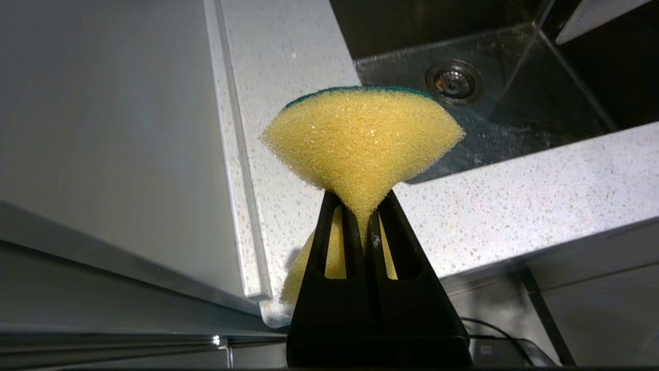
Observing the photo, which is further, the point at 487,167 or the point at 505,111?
the point at 505,111

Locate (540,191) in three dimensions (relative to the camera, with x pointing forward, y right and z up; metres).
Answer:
(0.349, 0.219, -0.001)

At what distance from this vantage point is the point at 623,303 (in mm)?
720

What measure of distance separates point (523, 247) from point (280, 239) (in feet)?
0.786

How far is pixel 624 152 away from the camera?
0.369 m

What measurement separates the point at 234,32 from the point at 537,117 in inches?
22.66

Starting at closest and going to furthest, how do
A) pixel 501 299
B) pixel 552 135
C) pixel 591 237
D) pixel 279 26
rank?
pixel 591 237 → pixel 279 26 → pixel 552 135 → pixel 501 299

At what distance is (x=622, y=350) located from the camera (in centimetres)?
77.1

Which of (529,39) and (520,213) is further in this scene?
(529,39)

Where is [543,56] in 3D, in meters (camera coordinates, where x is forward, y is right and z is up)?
(0.706, 0.451, 0.285)

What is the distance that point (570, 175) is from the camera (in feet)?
1.169

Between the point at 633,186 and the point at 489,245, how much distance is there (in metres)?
0.174

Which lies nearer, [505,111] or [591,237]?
[591,237]

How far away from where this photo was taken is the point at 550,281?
94.8cm

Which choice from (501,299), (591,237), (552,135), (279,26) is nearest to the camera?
(591,237)

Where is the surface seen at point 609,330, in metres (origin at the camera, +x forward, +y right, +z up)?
(0.789, 0.659, -0.332)

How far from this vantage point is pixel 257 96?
0.440 m

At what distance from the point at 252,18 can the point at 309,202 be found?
0.322m

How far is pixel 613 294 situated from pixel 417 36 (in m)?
0.710

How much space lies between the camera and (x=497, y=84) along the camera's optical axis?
68.9 centimetres

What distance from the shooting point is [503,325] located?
1066 mm

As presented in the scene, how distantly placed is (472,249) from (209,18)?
0.488 metres

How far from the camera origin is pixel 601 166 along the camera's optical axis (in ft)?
1.183
